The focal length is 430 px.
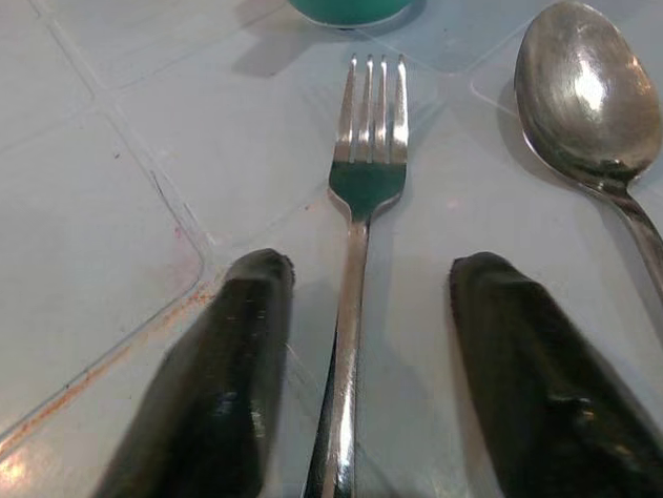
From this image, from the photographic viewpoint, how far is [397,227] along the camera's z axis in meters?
0.120

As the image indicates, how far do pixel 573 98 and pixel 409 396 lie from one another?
0.099 metres

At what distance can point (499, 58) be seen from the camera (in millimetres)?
158

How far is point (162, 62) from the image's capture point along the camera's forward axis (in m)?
0.176

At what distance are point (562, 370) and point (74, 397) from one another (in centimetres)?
10.4

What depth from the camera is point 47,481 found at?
90 millimetres

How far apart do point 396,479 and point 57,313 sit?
0.096 m

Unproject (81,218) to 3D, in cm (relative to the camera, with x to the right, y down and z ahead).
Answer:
(-7.8, -1.0, 13.1)

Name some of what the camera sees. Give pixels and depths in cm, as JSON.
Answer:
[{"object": "silver fork", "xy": [373, 112], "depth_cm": 13.8}]

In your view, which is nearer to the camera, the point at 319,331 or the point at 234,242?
the point at 319,331

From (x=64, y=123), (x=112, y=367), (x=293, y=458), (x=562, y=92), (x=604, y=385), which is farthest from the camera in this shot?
(x=64, y=123)

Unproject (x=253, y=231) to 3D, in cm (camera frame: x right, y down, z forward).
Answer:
(-2.3, -0.5, 12.3)

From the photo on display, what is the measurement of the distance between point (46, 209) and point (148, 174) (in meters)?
0.033

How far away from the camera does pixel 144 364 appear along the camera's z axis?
103mm

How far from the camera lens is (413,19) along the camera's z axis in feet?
0.582

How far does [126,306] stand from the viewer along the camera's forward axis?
4.43 inches

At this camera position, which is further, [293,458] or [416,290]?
[416,290]

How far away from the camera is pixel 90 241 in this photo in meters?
0.126
